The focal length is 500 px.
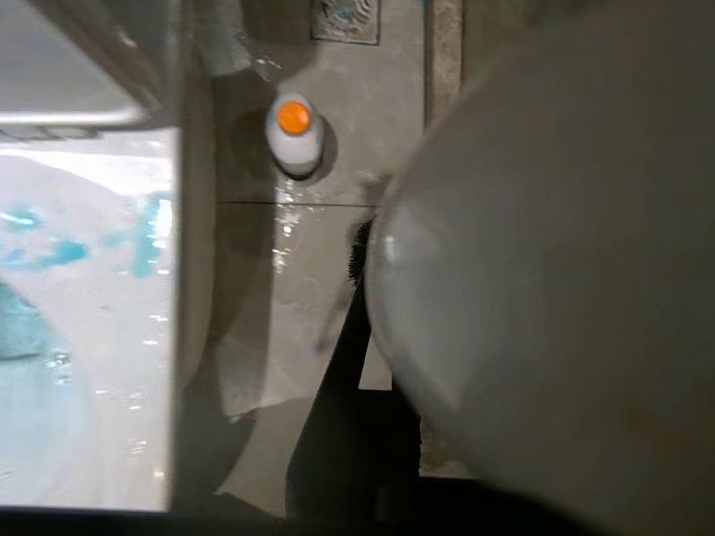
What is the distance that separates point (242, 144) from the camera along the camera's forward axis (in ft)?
2.37

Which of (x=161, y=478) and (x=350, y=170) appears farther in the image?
(x=350, y=170)

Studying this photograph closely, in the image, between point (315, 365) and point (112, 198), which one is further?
point (315, 365)

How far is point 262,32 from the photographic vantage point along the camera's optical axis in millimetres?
707

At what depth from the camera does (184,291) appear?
351 millimetres

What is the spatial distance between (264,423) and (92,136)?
1.807 ft

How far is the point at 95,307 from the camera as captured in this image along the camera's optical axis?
33.7 centimetres

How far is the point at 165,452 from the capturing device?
0.35 metres

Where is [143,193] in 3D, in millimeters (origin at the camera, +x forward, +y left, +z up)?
(330, 137, 48)

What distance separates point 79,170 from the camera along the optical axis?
325 mm

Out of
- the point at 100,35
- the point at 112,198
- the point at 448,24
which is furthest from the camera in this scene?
the point at 448,24

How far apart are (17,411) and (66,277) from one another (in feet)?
0.80

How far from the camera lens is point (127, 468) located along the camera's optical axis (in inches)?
13.72

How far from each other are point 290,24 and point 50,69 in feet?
1.81

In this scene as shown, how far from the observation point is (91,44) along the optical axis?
0.733 feet

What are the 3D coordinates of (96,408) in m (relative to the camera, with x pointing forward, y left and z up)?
(0.345, 0.174, -0.094)

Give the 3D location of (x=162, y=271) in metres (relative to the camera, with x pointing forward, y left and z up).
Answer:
(0.338, 0.128, -0.002)

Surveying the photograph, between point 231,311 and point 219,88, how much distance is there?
319 mm

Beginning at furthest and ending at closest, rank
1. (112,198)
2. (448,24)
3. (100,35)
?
(448,24) → (112,198) → (100,35)

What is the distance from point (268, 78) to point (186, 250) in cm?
44.7

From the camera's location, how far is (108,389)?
34.3 cm

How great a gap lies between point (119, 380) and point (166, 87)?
19.5 cm

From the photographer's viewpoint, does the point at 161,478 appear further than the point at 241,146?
No
